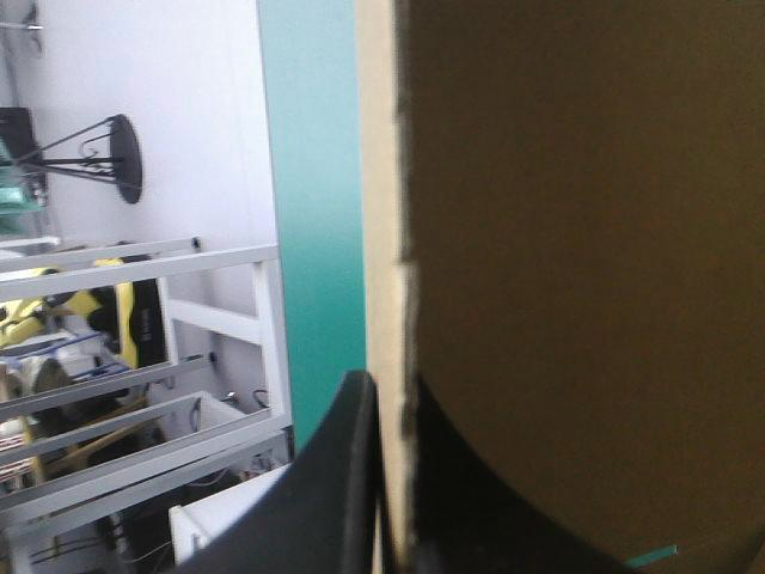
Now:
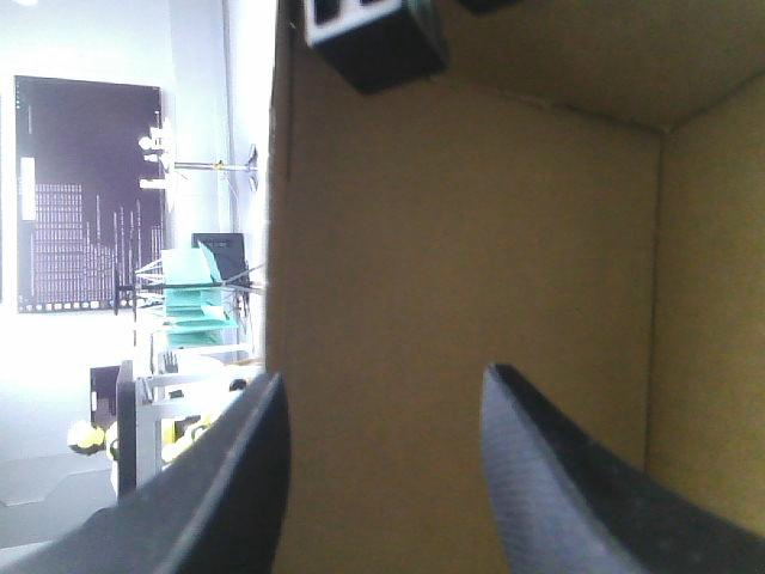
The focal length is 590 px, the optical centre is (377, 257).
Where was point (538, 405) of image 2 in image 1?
on the gripper
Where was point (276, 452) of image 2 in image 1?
on the gripper
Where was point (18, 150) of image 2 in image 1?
out of view
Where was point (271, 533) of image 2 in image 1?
on the gripper
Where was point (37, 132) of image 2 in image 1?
out of view
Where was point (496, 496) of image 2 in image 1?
on the gripper
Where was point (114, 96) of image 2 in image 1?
out of view
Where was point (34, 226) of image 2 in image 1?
out of view
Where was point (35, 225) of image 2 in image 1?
out of view
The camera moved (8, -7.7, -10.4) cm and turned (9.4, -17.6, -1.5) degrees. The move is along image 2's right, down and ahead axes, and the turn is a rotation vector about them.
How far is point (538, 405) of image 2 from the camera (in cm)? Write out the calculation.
Match in image 1: it moves with the camera, so can't triangulate
Depth by eye ≈ 9.8 cm
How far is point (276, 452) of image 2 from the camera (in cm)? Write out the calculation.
Match in image 1: it moves with the camera, so can't triangulate
Depth by eye ≈ 10.6 cm
